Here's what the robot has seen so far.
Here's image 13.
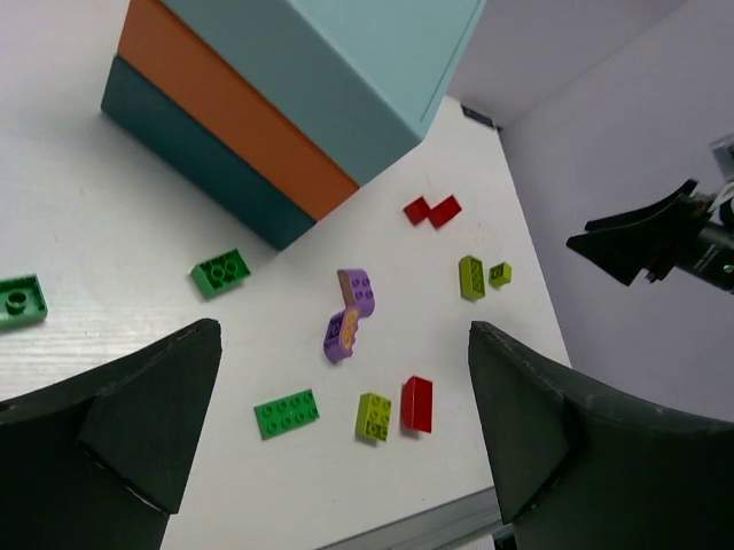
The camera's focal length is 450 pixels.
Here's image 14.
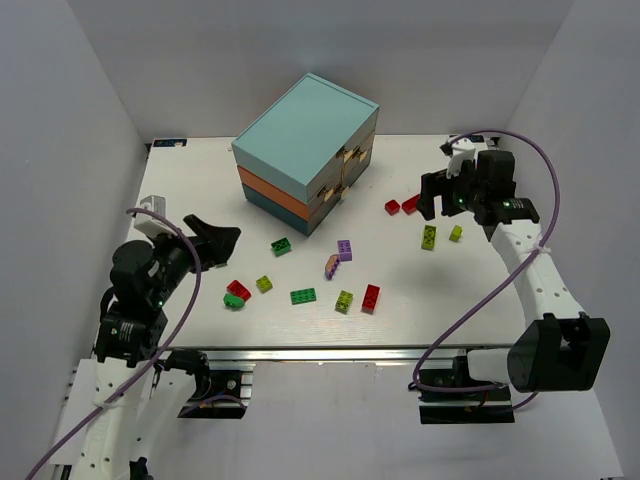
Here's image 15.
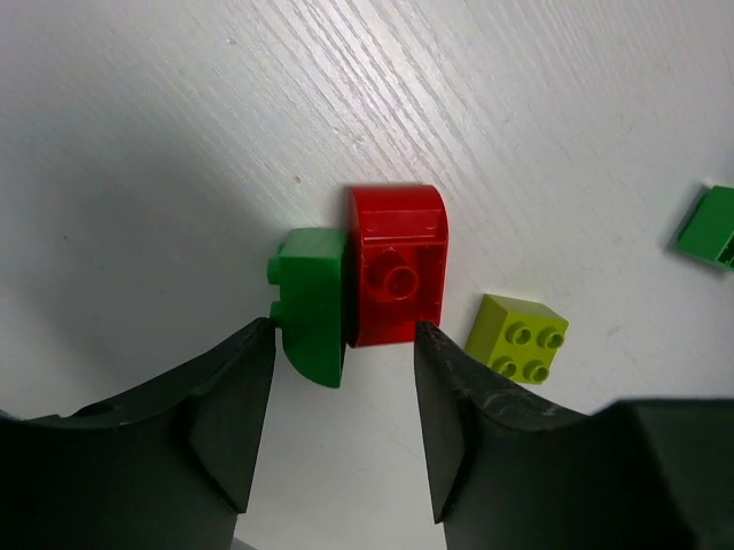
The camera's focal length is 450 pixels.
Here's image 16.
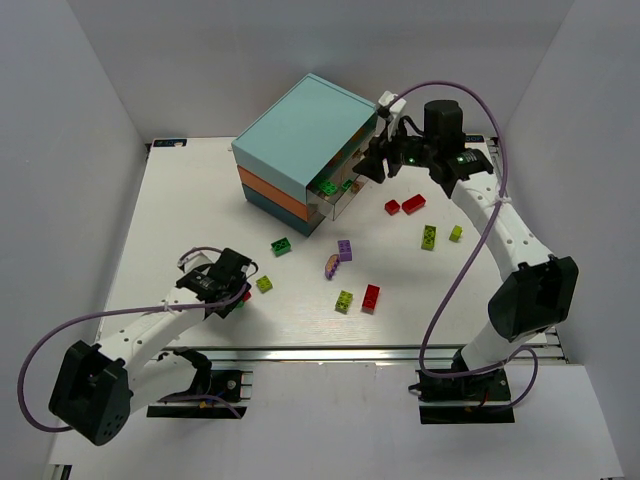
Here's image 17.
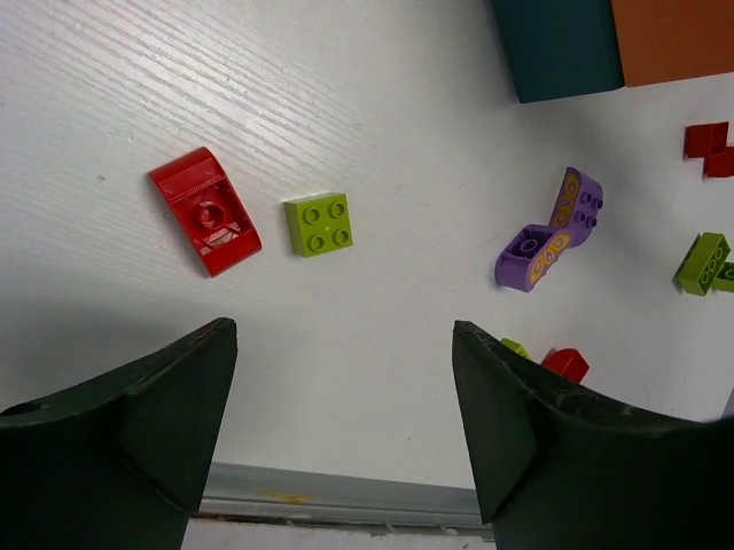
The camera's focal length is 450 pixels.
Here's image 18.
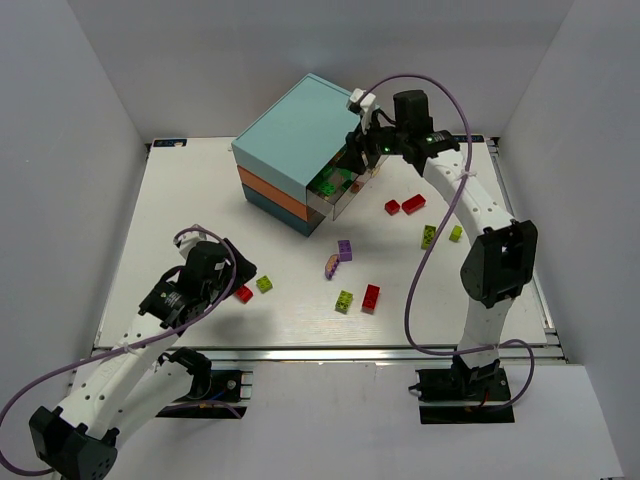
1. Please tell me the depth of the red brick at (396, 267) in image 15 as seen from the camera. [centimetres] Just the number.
15.6
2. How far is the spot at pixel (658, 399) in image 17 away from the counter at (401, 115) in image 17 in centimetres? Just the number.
48.4
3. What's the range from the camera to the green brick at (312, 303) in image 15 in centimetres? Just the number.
14.1
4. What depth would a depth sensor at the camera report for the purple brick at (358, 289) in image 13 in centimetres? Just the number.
54.4
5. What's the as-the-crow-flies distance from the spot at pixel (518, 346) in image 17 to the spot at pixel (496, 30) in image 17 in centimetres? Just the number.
23.8
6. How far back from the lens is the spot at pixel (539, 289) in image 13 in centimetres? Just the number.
85.1
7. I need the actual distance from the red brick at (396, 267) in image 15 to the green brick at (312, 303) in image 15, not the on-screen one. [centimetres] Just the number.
3.3
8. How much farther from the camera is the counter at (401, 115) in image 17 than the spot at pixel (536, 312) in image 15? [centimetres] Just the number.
10.2
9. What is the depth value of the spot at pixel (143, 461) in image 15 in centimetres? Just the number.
6.0
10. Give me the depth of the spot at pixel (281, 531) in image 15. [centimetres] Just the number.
21.9
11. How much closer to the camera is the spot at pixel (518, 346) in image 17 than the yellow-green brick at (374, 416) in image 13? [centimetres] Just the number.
12.5
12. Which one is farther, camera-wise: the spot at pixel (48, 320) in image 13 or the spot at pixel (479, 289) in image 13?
spot at pixel (479, 289) in image 13
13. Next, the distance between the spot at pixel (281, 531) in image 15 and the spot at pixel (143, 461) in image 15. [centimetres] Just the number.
18.7
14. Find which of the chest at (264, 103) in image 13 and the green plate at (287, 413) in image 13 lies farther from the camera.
green plate
